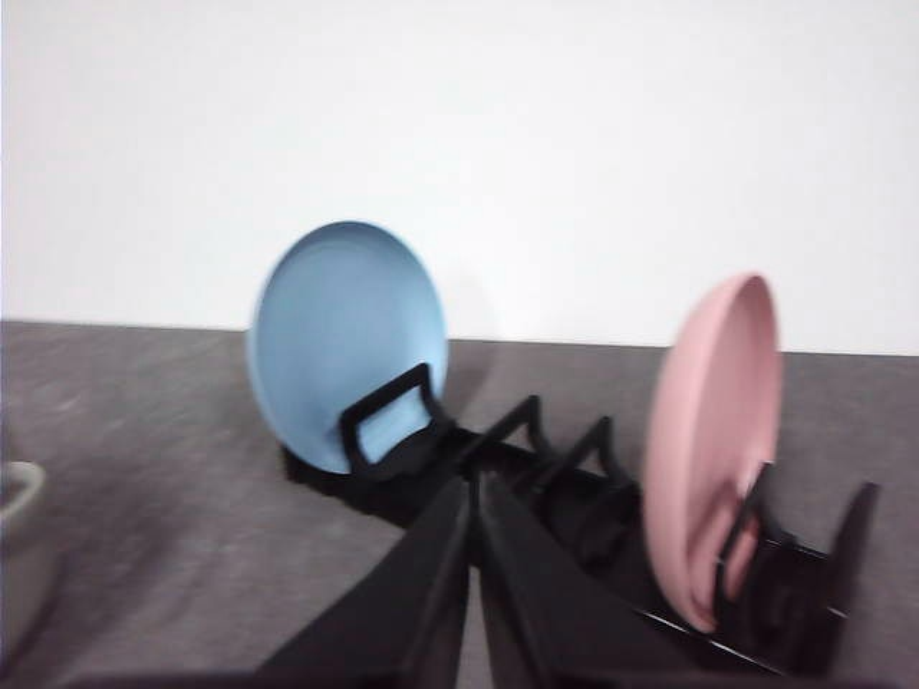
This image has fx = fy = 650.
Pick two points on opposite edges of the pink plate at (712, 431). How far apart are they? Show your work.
True span: about 17.5 cm
Opposite edges: (677, 611), (744, 274)
Span in the image = sqrt((744 - 677)^2 + (611 - 274)^2) = 344 px
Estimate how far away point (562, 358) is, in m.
0.727
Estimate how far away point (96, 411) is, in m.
0.655
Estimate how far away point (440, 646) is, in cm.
8.4
